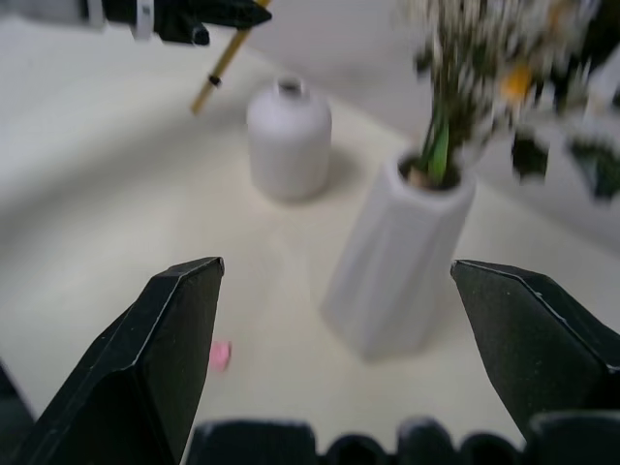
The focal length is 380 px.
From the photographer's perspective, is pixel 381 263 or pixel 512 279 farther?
pixel 381 263

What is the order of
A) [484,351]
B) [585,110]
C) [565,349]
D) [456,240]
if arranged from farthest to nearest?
[456,240] → [585,110] → [484,351] → [565,349]

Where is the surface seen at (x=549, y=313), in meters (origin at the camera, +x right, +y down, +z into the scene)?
(0.043, 0.014, 0.067)

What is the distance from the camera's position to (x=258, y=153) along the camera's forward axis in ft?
1.058

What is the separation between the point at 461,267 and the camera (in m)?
0.100

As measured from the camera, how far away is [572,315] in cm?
6.6

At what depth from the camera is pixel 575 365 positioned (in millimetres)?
61

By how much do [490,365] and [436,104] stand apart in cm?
11.9

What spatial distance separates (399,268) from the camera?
20.4cm

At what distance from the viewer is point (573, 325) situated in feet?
0.209

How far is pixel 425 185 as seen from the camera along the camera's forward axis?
0.180m

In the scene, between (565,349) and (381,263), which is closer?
(565,349)

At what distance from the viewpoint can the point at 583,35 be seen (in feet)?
0.376

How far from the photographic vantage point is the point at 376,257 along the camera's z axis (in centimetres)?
20.7

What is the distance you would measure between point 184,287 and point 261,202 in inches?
11.29

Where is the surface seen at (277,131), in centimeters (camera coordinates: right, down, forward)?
(-2.3, -7.8, 29.9)

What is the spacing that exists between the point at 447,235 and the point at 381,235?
32 millimetres

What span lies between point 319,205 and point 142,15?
0.206 meters

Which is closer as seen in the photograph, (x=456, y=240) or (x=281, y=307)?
(x=456, y=240)

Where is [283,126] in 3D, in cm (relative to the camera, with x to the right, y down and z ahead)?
(-1.8, -8.2, 29.7)

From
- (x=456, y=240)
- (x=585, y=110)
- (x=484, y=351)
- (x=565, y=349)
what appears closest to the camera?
(x=565, y=349)

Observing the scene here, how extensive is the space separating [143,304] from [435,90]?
0.489ft

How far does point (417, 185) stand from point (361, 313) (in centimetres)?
9.7
